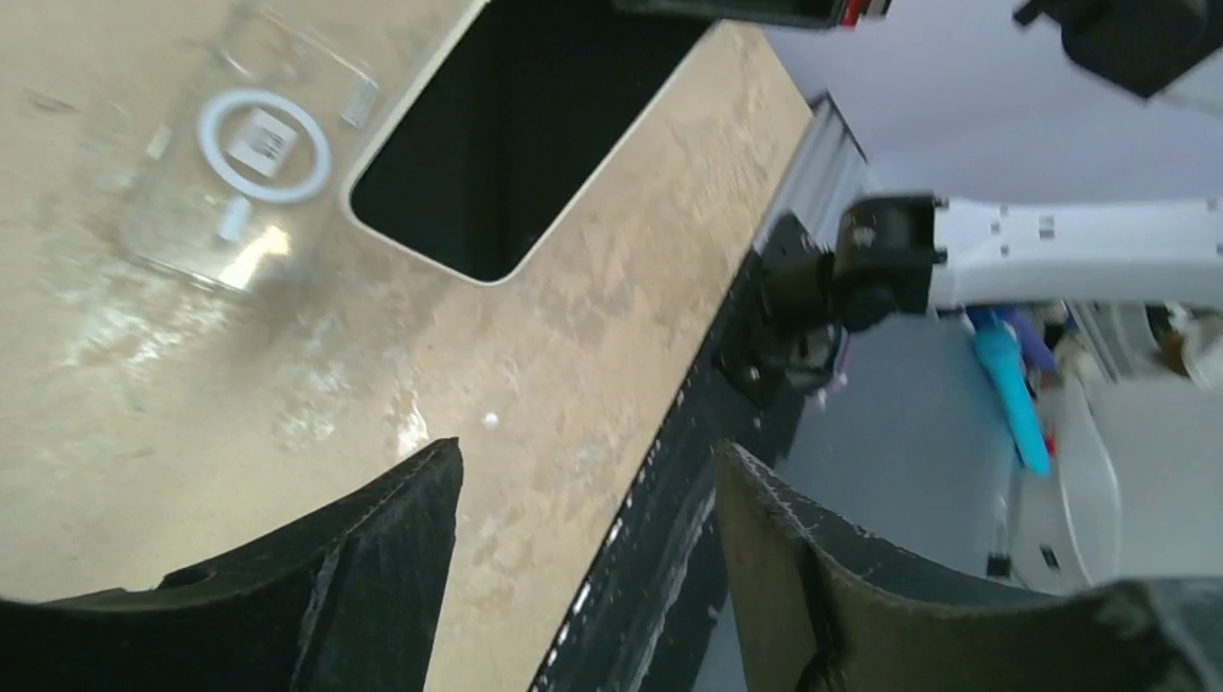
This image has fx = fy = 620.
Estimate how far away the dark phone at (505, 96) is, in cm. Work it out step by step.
True span ≈ 5.9 cm
Edges: (451, 52), (595, 168)
Apparent span = √((595 - 451)² + (168 - 52)²) = 185 px
Depth = focal length · true span / apparent span = 620 · 5.9 / 185 = 19.8 cm
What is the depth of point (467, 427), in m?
0.35
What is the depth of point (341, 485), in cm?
29.9
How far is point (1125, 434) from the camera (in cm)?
138.5
